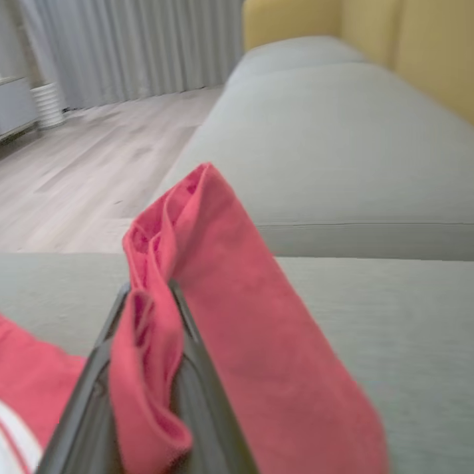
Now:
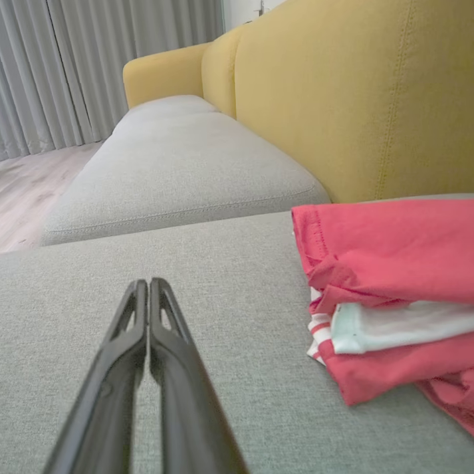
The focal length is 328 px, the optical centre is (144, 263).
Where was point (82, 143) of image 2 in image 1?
[184, 89]
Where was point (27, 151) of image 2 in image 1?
[126, 96]
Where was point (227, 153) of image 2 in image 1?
[409, 136]
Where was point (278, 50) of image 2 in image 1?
out of view
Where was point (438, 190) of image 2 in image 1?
out of view
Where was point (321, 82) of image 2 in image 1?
out of view
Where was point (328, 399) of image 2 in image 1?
out of view
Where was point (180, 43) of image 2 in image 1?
out of view
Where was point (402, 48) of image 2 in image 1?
out of view
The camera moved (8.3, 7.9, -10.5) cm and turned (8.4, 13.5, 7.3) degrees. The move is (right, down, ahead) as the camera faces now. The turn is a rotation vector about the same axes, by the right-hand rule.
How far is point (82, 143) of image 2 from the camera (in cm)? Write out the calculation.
In image 1: (184, 89)
Lens distortion: small
Without the rotation = (184, 89) rotated by (-8.4, -13.5, -7.3) degrees = (88, 147)
Shift in x = 88 - 82 = 6 px, too small to triangulate
Depth by eye ~ 360.9 cm
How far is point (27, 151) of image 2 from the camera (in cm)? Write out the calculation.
In image 1: (126, 96)
Lens distortion: small
Without the rotation = (126, 96) rotated by (-8.4, -13.5, -7.3) degrees = (31, 155)
Shift in x = 31 - 27 = 4 px, too small to triangulate
Depth by eye ~ 366.9 cm
